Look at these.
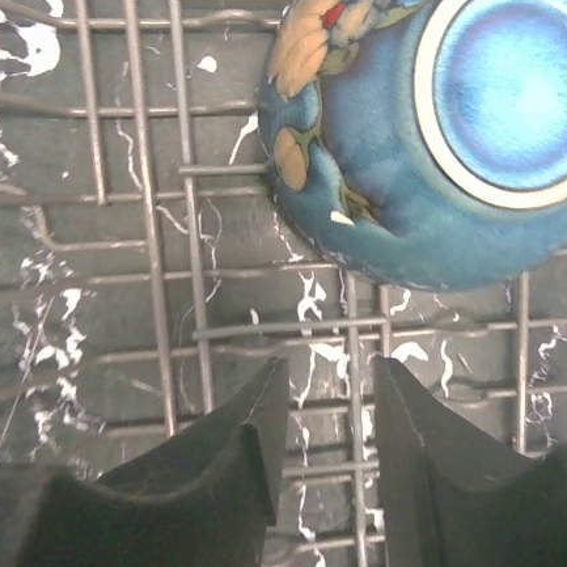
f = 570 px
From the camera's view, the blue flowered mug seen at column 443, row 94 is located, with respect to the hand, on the right.
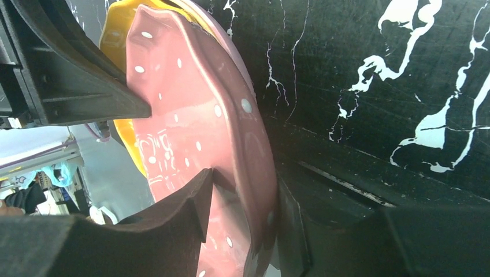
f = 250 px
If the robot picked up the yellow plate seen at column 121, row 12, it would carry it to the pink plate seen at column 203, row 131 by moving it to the right in the frame.
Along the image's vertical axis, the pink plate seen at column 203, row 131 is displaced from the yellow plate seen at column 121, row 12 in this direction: down.
